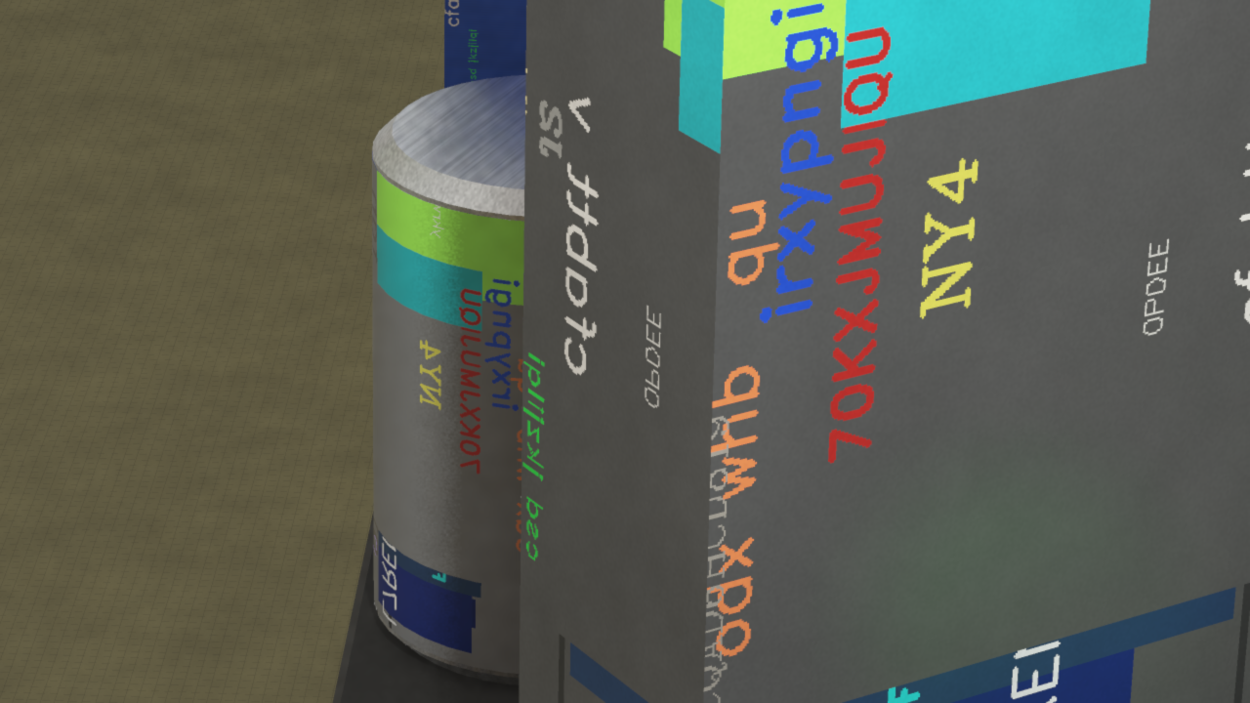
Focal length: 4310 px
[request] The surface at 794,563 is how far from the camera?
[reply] approximately 694mm
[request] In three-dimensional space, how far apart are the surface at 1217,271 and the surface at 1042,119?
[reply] approximately 52mm
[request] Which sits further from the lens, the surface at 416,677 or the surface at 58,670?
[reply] the surface at 58,670
